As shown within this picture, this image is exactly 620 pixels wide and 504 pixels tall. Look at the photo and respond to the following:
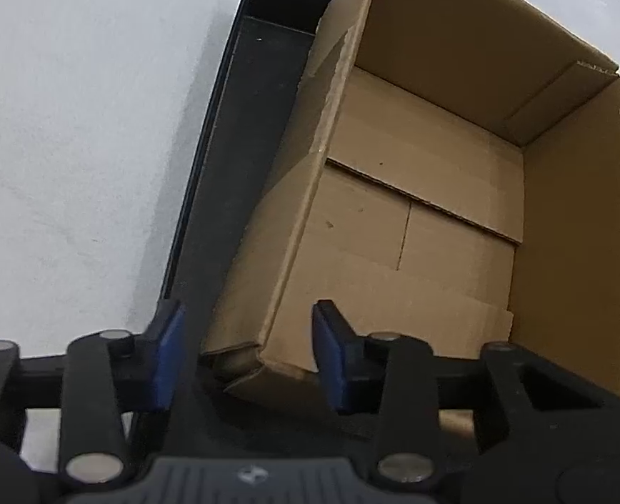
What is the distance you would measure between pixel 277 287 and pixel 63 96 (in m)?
0.176

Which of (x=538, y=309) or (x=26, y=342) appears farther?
(x=538, y=309)

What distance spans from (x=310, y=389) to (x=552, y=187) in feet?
0.641

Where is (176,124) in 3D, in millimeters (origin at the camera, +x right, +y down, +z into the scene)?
(-68, -64, 261)

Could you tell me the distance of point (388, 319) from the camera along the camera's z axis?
24.9cm

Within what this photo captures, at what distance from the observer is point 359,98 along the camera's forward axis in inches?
11.20

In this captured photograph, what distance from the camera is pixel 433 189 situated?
283 mm

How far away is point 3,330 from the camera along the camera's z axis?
0.664 ft

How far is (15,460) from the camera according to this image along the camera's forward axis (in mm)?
57

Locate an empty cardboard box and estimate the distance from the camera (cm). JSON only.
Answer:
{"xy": [436, 166], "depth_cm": 28.8}

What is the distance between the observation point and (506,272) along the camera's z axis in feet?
0.944

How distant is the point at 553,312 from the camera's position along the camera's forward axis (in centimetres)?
24.7

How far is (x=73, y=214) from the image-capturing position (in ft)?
0.752

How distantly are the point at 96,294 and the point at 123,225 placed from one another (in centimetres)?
3.5

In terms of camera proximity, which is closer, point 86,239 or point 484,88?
point 86,239

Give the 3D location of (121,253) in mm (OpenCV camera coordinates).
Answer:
(-85, 2, 232)

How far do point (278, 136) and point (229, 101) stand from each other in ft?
0.107
